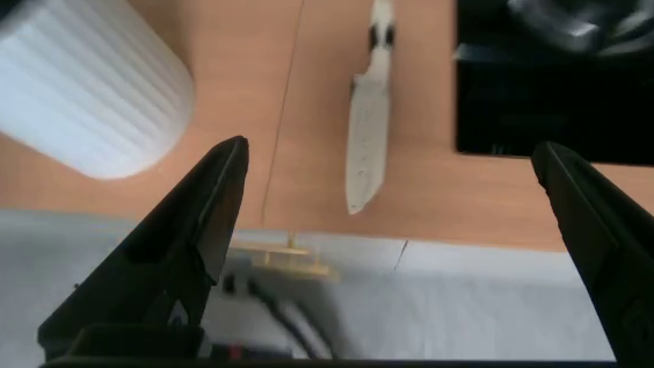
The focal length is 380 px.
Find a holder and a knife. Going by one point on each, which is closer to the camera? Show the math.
Holder: at (84, 78), depth ≈ 28.1 cm
Knife: at (368, 124), depth ≈ 41.4 cm
Depths: 28.1 < 41.4
Closer: holder
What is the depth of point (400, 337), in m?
1.093
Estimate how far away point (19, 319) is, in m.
1.172
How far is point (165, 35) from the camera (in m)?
0.477
